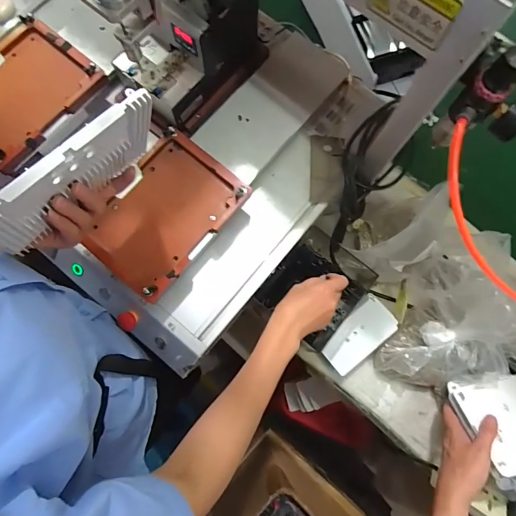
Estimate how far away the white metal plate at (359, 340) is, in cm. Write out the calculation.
Edges: (386, 307), (329, 364)
Actual size ≈ 14.8 cm
Size in the image = sqrt((386 - 329)^2 + (364 - 307)^2) = 81 px
Focal length ≈ 360 px
Depth = focal length * actual size / size in the image = 360 * 14.8 / 81 = 65.8 cm
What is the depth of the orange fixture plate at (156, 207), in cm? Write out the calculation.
Edges: (213, 158), (113, 273)
Actual size ≈ 22.4 cm
Size in the image = sqrt((213 - 113)^2 + (273 - 158)^2) = 152 px
Depth = focal length * actual size / size in the image = 360 * 22.4 / 152 = 53.1 cm
